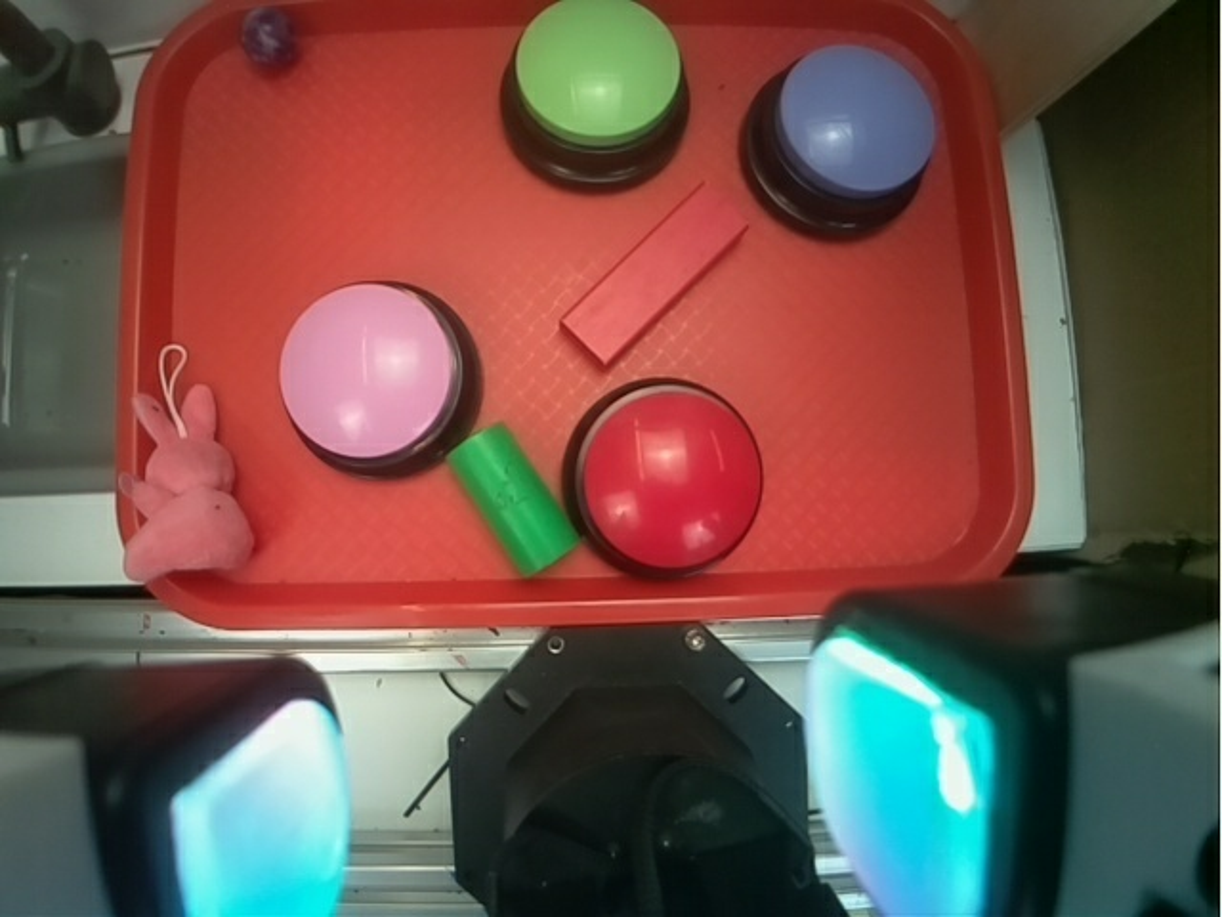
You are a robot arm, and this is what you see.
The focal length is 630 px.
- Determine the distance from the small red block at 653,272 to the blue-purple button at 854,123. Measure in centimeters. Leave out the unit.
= 10.4
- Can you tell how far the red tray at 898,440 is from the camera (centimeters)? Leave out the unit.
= 28.9
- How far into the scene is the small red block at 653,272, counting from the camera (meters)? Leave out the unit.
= 0.275
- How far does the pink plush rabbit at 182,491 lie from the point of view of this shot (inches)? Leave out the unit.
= 10.1
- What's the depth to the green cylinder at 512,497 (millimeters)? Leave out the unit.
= 260
